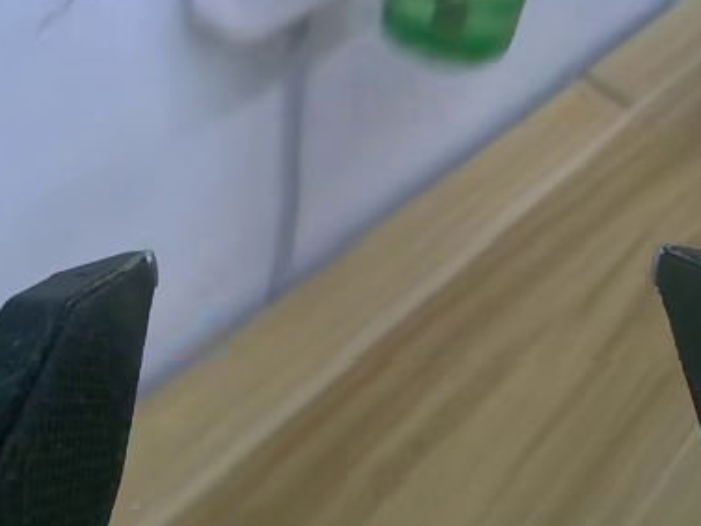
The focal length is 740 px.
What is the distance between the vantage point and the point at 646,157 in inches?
18.17

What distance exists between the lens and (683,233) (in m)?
0.420

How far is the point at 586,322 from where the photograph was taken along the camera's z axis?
0.382m

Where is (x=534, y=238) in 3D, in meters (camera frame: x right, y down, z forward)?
(0.105, -0.014, 0.418)

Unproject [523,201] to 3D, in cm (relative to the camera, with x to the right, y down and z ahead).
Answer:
(10.3, -3.7, 43.6)

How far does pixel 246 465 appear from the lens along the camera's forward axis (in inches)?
13.12

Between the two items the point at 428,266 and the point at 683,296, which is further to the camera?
the point at 428,266

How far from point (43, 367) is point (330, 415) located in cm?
28.8

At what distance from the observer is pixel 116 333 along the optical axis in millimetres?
86

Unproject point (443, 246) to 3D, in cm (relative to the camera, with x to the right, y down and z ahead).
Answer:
(5.2, -1.0, 41.3)

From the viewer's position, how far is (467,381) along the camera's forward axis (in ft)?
1.181

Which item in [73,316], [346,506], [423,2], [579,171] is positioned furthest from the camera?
[579,171]

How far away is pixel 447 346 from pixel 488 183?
0.398 feet

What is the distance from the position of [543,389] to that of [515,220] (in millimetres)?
109

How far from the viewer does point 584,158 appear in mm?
460

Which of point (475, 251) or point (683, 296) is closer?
point (683, 296)

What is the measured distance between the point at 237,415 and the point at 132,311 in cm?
26.5

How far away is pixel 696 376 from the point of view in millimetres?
94

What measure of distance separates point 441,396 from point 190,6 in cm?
21.7

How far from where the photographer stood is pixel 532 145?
0.467 m

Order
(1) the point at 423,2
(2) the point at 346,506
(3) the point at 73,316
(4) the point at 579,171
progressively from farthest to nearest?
(4) the point at 579,171, (2) the point at 346,506, (1) the point at 423,2, (3) the point at 73,316

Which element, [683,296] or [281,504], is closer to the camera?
[683,296]
